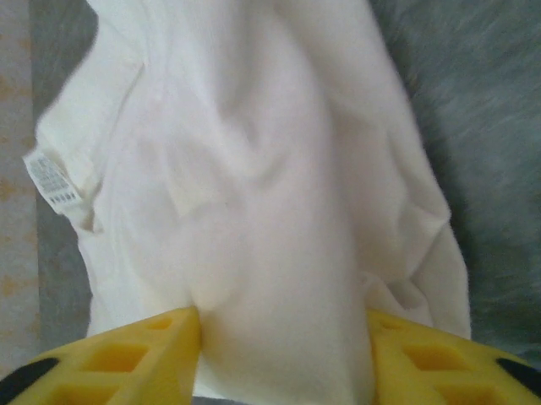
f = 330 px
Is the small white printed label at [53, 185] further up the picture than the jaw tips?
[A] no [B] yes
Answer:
B
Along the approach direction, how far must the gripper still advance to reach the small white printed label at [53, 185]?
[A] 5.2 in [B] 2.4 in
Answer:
B
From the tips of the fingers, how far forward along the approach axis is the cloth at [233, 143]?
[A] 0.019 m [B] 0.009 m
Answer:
A
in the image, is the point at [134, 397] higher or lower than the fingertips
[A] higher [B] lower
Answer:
B
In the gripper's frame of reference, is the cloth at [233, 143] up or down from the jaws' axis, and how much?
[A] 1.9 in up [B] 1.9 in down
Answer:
A
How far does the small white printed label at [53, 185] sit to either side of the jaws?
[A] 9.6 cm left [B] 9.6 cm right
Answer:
A
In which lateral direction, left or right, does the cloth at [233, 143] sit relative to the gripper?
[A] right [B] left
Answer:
B
